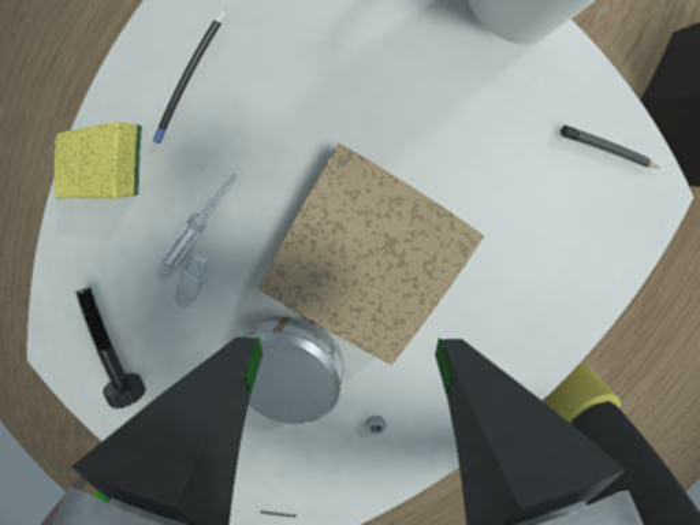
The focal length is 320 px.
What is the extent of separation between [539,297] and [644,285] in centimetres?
125.8

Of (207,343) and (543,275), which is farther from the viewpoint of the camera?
(207,343)

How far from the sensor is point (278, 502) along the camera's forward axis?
0.310 m

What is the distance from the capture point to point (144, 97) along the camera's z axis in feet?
0.666

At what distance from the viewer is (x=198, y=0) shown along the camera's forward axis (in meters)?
0.179

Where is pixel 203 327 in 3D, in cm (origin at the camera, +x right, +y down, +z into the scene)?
(-12.6, 5.6, 25.0)

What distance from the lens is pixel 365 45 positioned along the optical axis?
0.609 ft

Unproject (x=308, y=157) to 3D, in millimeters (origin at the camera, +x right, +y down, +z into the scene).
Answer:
(-29, -71, 209)

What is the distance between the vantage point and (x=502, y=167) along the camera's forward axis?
20.0 centimetres

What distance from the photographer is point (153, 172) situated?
21.9 cm

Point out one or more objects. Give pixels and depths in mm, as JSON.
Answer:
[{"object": "can", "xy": [295, 371], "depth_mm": 212}, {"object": "nut", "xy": [373, 428], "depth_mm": 259}, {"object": "pencil", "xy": [606, 146], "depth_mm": 178}, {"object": "bolt", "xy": [120, 384], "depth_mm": 244}, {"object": "pen", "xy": [186, 77], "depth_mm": 191}, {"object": "box", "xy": [368, 256], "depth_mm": 195}]

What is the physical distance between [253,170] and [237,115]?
44 millimetres

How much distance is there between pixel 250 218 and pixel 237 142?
0.185 ft

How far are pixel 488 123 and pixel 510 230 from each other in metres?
0.078

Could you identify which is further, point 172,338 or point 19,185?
point 19,185

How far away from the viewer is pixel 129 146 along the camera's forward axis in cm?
19.9

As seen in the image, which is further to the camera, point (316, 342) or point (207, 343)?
point (207, 343)

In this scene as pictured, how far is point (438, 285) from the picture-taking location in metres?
0.197
